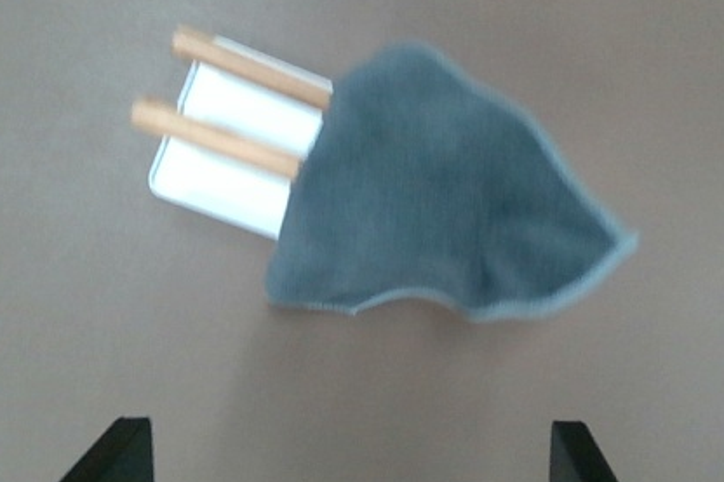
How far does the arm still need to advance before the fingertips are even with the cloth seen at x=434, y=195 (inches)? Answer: 10.2 in
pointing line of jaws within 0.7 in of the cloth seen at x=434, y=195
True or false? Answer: false
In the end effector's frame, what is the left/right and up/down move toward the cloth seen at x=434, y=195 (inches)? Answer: 1.3 in right, then 1.1 in up
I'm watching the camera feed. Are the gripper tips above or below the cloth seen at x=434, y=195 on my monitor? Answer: below
